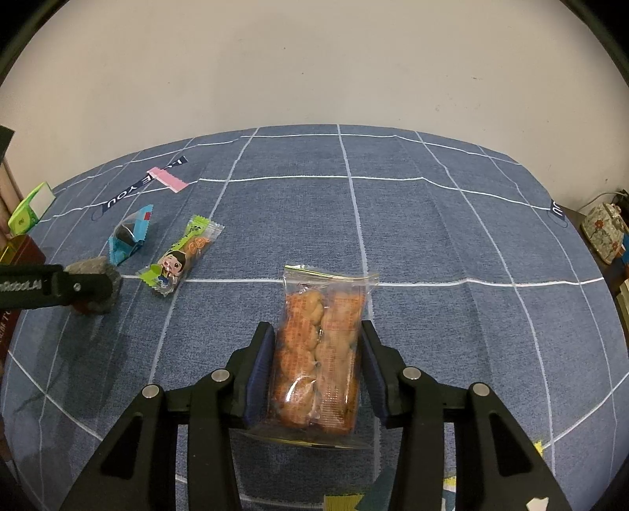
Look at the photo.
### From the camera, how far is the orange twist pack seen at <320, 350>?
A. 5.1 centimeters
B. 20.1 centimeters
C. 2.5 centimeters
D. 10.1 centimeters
D.

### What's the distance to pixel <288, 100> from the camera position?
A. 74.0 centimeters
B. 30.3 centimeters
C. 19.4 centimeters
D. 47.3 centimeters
B.

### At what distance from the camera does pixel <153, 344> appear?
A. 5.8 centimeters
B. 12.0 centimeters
B.

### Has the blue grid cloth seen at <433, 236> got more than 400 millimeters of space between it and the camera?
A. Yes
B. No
B.

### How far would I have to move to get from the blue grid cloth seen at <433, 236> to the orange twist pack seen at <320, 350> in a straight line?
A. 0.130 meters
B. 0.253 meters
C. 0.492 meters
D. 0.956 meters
A.

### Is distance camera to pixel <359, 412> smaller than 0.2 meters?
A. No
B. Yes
B.

